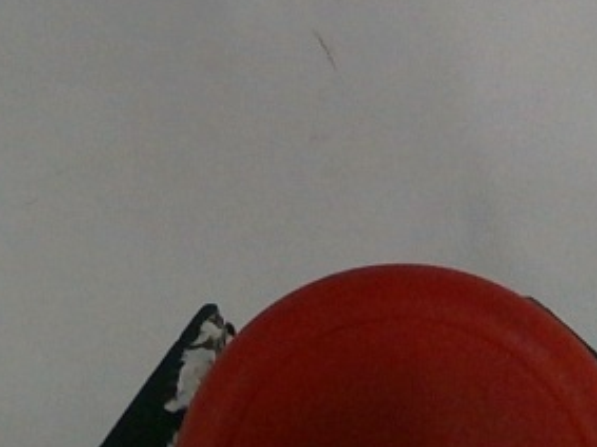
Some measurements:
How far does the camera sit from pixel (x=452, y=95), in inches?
6.5 in
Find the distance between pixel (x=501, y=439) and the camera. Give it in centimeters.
6.8 cm
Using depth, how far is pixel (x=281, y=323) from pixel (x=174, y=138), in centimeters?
9.7 cm
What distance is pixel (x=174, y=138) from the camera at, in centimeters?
16.4 cm
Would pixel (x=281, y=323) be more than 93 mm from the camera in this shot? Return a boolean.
false
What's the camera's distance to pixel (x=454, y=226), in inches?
6.3 in
